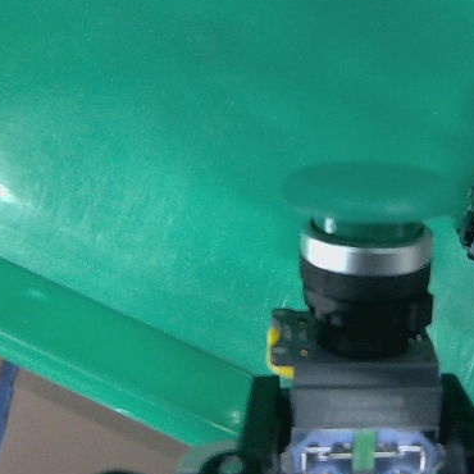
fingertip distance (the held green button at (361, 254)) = 2 inches
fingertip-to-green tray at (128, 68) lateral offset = 3 inches left
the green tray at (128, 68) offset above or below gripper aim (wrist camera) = 4 inches up
